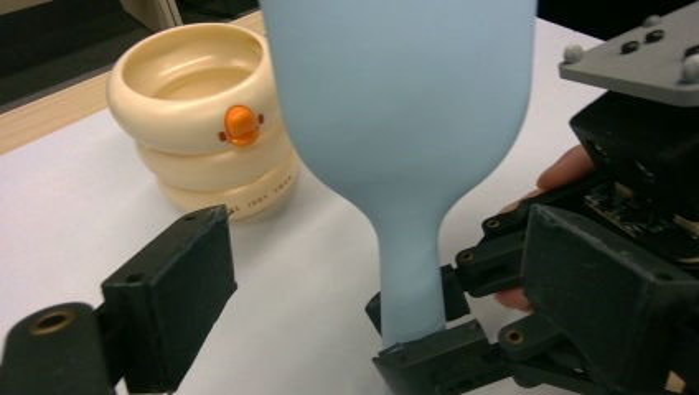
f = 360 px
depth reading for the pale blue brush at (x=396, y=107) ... 10 centimeters
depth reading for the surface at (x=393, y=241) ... 12 centimeters
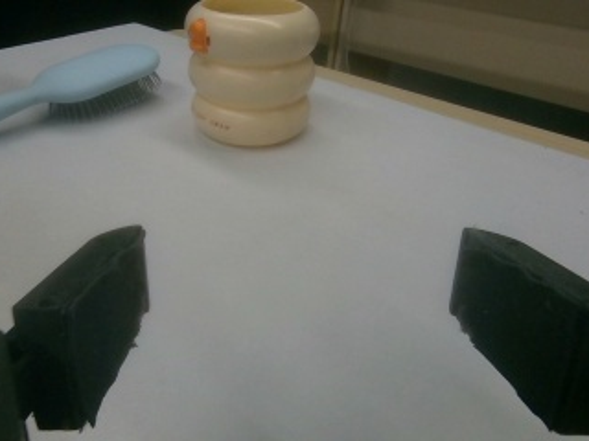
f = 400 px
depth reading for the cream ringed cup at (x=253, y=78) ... 29 centimeters
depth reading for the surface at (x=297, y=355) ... 19 centimeters
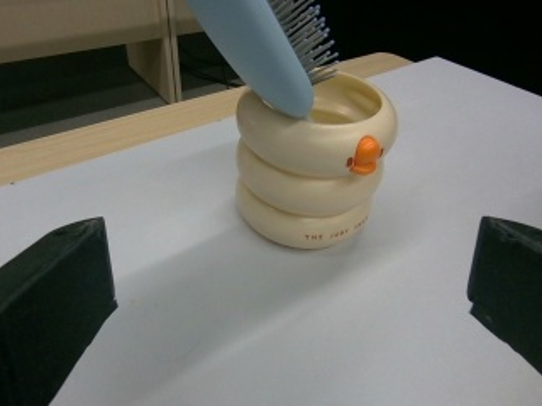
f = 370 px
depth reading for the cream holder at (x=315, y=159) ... 21 centimeters
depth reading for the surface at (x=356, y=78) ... 26 centimeters
